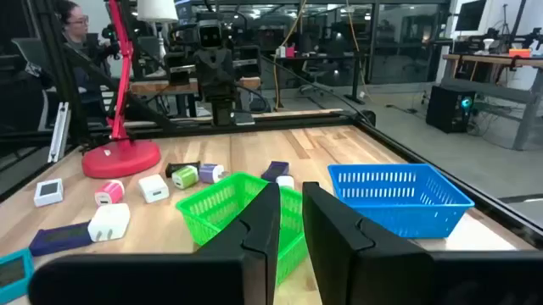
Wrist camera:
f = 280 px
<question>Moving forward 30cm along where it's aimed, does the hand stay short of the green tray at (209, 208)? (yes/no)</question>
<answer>no</answer>
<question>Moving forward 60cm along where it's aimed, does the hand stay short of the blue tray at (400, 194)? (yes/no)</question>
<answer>no</answer>
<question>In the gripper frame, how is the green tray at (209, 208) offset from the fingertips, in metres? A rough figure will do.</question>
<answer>left: 0.09, down: 0.14, forward: 0.22</answer>
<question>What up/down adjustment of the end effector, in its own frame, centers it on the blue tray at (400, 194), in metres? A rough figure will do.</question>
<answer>down: 0.16</answer>
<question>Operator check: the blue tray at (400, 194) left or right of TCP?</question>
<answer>right</answer>
